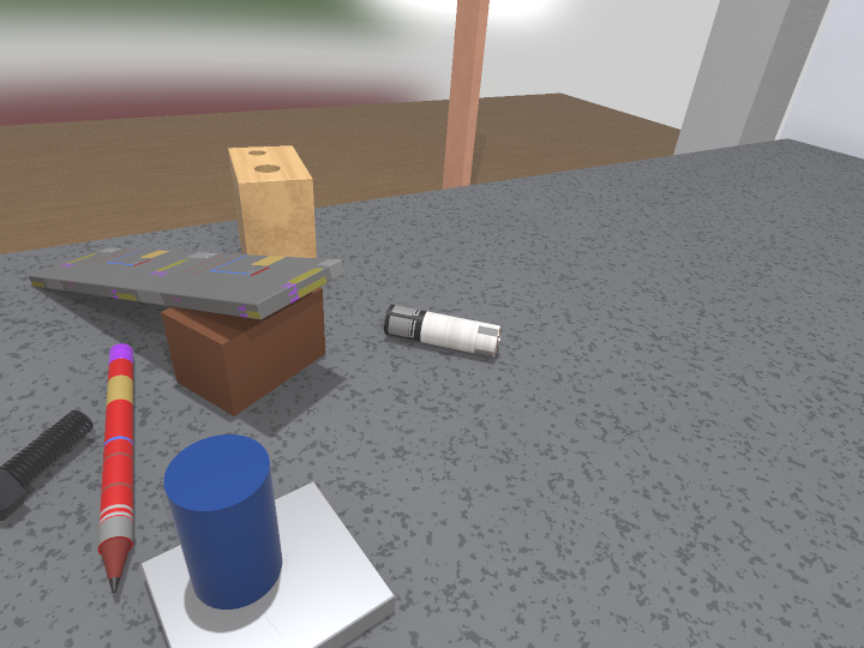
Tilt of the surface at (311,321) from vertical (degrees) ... 0
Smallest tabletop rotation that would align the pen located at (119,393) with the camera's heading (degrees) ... 26
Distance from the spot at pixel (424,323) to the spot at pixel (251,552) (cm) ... 17.0
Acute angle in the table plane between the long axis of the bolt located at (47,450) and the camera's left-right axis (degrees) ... 73
